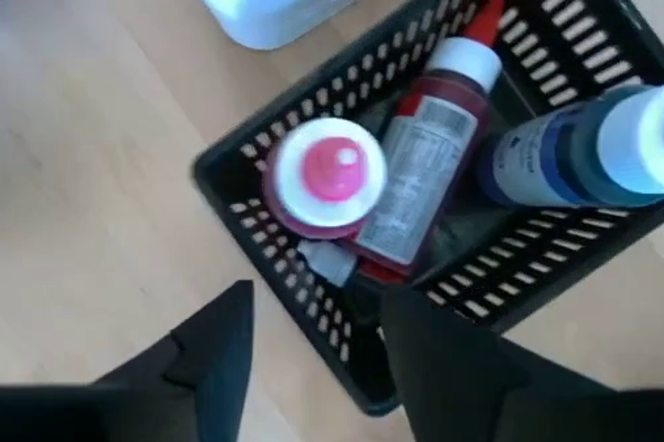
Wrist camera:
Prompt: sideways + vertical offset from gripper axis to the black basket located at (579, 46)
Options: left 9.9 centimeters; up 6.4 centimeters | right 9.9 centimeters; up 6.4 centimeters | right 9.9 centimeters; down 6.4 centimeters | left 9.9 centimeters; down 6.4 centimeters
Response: right 9.9 centimeters; up 6.4 centimeters

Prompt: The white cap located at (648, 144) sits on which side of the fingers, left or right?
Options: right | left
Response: right

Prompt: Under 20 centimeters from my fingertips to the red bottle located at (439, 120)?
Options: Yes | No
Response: Yes

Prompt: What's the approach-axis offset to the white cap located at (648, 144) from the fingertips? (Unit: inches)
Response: 0.5 inches

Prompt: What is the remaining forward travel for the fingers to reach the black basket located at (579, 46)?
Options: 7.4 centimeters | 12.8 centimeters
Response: 7.4 centimeters

